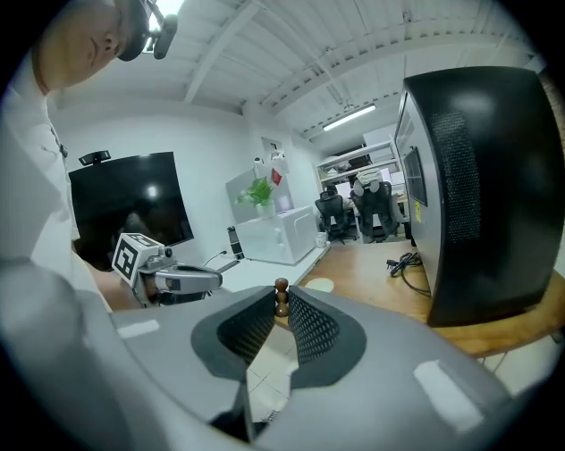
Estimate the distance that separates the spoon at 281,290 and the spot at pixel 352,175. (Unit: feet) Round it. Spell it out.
Thirteen feet.
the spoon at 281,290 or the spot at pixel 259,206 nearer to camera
The spoon at 281,290.
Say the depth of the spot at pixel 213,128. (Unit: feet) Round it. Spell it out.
Five feet.
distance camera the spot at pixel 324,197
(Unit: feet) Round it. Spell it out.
Eight feet.
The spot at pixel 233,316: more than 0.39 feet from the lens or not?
Nope.
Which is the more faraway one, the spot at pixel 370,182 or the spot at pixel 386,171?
The spot at pixel 386,171.
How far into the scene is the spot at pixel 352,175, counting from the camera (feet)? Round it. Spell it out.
Eleven feet.
